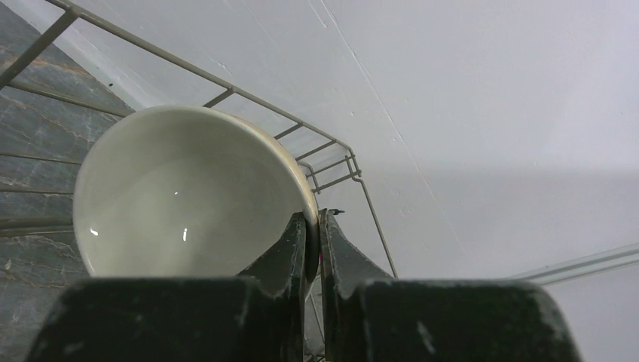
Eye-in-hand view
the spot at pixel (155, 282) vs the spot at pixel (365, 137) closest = spot at pixel (155, 282)
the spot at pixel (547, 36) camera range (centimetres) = 36.5
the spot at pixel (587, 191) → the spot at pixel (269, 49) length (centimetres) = 56.0
